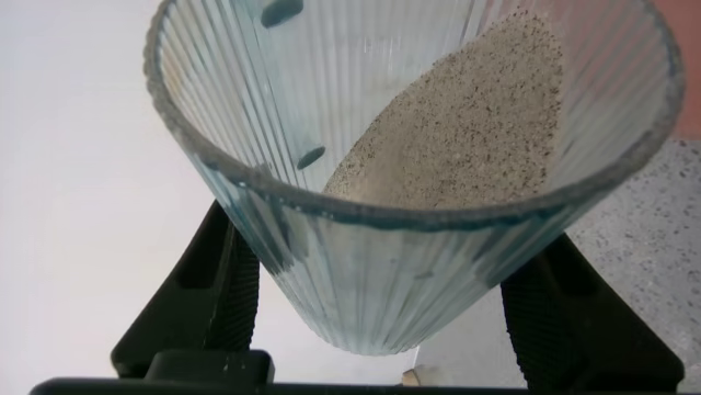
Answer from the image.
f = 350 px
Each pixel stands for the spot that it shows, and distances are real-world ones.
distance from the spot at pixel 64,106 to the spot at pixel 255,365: 0.376 metres
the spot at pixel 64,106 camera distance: 0.324 metres
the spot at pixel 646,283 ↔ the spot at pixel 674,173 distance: 0.075 metres
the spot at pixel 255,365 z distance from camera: 0.060 metres
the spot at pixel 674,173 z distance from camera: 0.171 metres
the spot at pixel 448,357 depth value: 0.692 metres
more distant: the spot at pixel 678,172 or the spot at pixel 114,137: The spot at pixel 114,137
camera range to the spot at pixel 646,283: 0.208 metres
